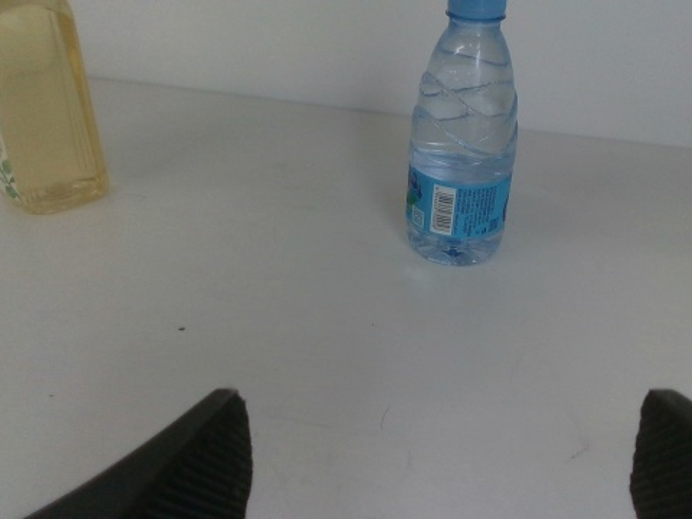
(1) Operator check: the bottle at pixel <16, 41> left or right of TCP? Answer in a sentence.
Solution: To line up with the bottle at pixel <16, 41>, the gripper must shift left.
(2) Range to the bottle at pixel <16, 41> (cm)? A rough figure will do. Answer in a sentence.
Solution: From where the picture was taken, the bottle at pixel <16, 41> is about 38 cm away.
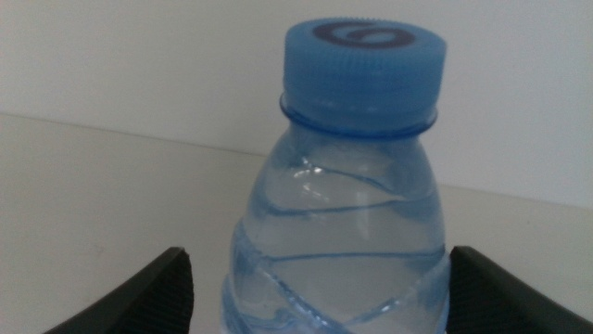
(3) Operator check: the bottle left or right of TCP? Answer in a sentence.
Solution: To line up with the bottle, the gripper must shift right.
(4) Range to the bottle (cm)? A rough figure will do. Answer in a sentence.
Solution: From where the picture was taken, the bottle is about 26 cm away.
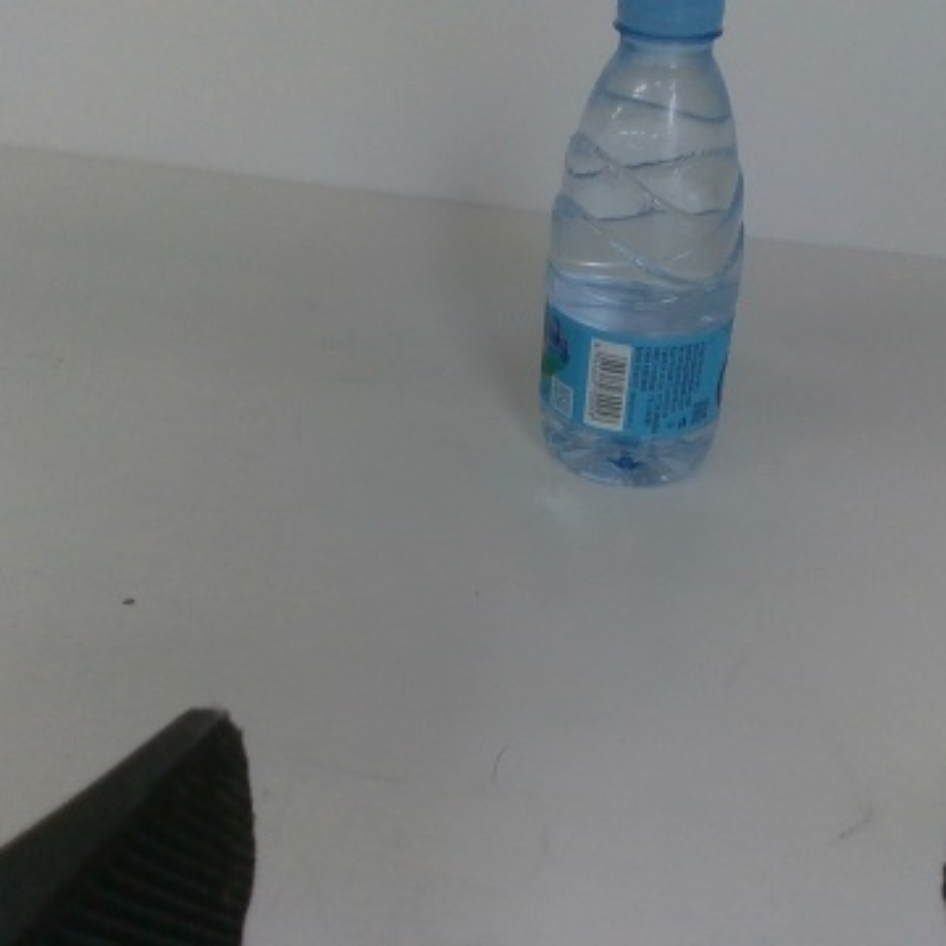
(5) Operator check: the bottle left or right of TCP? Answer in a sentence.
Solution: To line up with the bottle, the gripper must shift right.
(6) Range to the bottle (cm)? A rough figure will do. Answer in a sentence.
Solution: From where the picture was taken, the bottle is about 37 cm away.
